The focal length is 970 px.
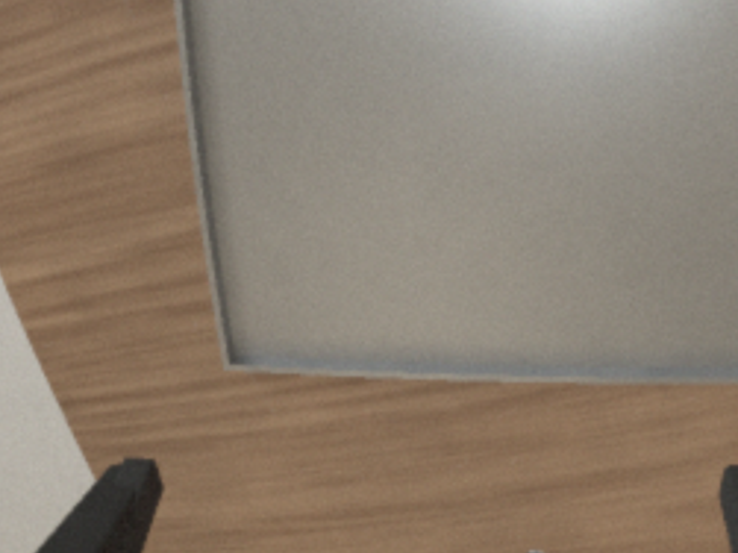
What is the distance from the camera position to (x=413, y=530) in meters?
0.429

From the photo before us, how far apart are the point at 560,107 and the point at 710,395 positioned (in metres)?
0.135

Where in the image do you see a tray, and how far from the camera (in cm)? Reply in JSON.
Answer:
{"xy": [563, 36], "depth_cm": 31.7}

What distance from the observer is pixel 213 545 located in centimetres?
45.9

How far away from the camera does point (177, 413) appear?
0.426 meters

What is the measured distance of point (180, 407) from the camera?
1.392 feet

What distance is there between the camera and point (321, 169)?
0.357 meters

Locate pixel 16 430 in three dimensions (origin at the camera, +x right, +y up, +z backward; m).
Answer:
(-0.609, -0.267, -1.590)

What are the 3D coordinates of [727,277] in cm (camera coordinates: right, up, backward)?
(13.2, -0.2, -34.3)

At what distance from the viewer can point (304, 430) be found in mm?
416

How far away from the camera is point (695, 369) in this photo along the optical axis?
36.1 centimetres

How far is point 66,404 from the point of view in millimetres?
439
